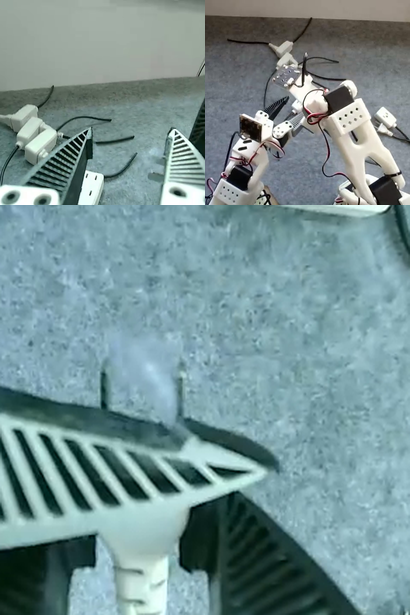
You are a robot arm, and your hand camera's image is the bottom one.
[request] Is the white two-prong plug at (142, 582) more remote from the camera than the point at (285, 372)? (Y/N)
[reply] N.
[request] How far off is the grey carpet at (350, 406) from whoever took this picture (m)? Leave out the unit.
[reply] 0.253
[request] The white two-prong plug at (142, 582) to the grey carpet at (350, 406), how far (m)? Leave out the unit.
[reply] 0.157
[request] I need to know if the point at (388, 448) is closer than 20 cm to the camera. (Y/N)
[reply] N.
